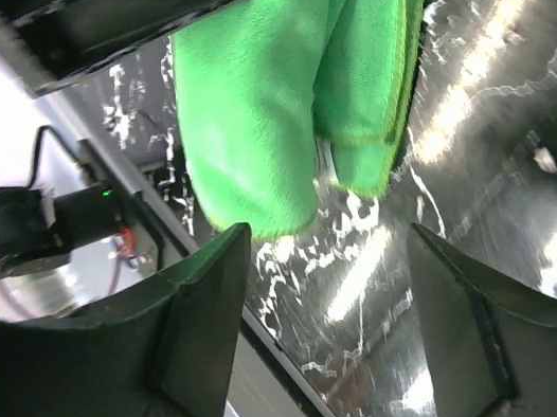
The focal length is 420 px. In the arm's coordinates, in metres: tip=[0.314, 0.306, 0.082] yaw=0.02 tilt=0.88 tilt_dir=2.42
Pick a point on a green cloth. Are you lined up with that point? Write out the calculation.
Green cloth: at (308, 58)
Where the gripper would land if it went straight down: (429, 183)
Error right in the picture: about -0.041 m
Error up in the picture: about 0.058 m
Picture right, in the arm's axes = (cos(yaw), sin(yaw)) = (cos(0.02), sin(0.02)) = (1.000, 0.020)
Picture up, in the arm's axes = (-sin(yaw), cos(yaw)) = (-0.020, 1.000)
Move = error right * picture right + error up * picture up = -0.041 * (1.000, 0.020) + 0.058 * (-0.020, 1.000) = (-0.042, 0.057) m
Target = tip + move = (0.314, 0.306) + (-0.042, 0.057) = (0.272, 0.363) m
Length of the move = sqrt((-0.042)^2 + 0.057^2) = 0.071 m
Lined up (within 0.02 m)? 0.071 >= 0.02, so no
